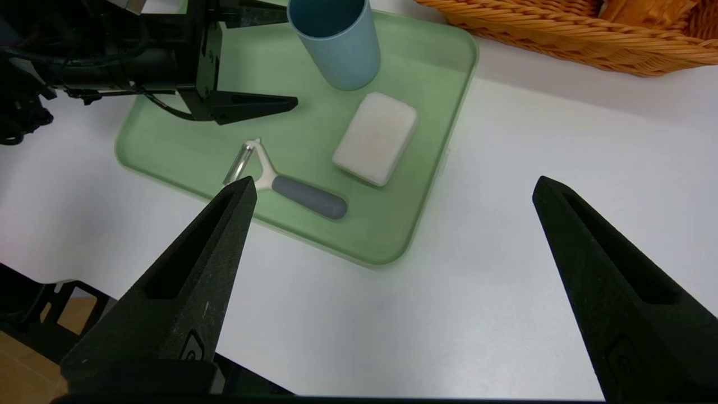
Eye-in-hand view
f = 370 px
Question: Measure the surface at column 319, row 325 to the tan floor at column 27, row 364, straight line. (Unit: centimetres) Answer in JSON.
Answer: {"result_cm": 132.1}

Question: So how far away from us is the tan floor at column 27, row 364 in this picture, in centimetres? Answer in JSON.
Answer: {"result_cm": 113.3}

Question: What is the depth value of the surface at column 208, row 301, in centimetres? Answer in JSON.
Answer: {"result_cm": 8.2}

Question: What's the distance between the surface at column 7, row 225 and the surface at column 371, row 219, in centimetres? Answer in JSON.
Answer: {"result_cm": 47.2}

Question: If you stretched a string from the surface at column 425, row 316 straight to the surface at column 516, row 306, how long would it be, in centimetres? Answer in JSON.
Answer: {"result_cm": 8.4}

Question: Distance from the surface at column 208, row 301 to the surface at column 296, row 225, in centimetres? Answer in JSON.
Answer: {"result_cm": 30.7}

